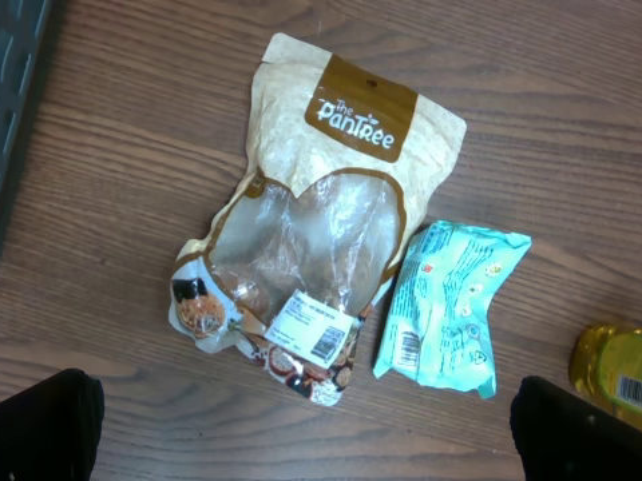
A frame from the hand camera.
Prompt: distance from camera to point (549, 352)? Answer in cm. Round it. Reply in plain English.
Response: About 33 centimetres from the camera.

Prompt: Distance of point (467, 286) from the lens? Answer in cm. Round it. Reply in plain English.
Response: I'd estimate 30 centimetres.

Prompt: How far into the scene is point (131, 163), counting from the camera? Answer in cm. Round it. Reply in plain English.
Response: The camera is 30 centimetres from point (131, 163).

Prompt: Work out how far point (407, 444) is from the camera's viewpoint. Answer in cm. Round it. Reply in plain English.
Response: Roughly 32 centimetres.

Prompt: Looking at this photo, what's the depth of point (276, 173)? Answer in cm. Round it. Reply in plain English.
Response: Around 27 centimetres.

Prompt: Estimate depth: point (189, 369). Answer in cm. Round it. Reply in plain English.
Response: Roughly 30 centimetres.

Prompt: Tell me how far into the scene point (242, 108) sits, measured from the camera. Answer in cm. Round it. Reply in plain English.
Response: Estimated at 31 centimetres.

